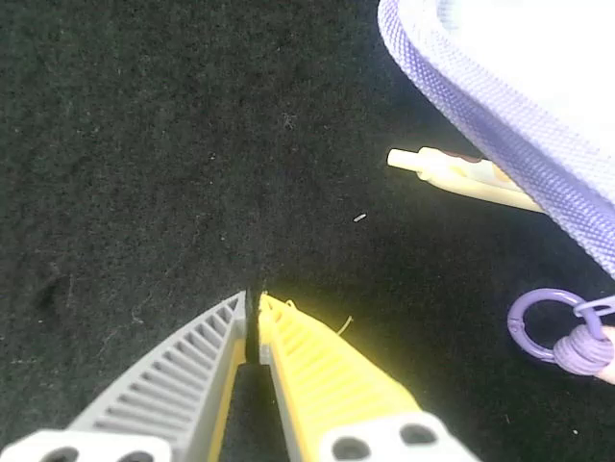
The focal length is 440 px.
What's the camera's distance to the spot at <453, 207>, in mm? Format: JSON
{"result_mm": 151}
What's the camera's distance to the spot at <14, 303>, in mm? Format: JSON
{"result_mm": 142}
What's the camera's distance to the spot at <358, 66>, in mm? Format: JSON
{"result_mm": 157}
What's the camera's distance to the spot at <259, 430>, in mm? Format: JSON
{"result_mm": 138}
What's the camera's distance to the spot at <59, 210>, in mm? Format: JSON
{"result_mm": 147}
What's the camera's distance to the spot at <402, 333>, in mm? Format: JSON
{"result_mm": 145}
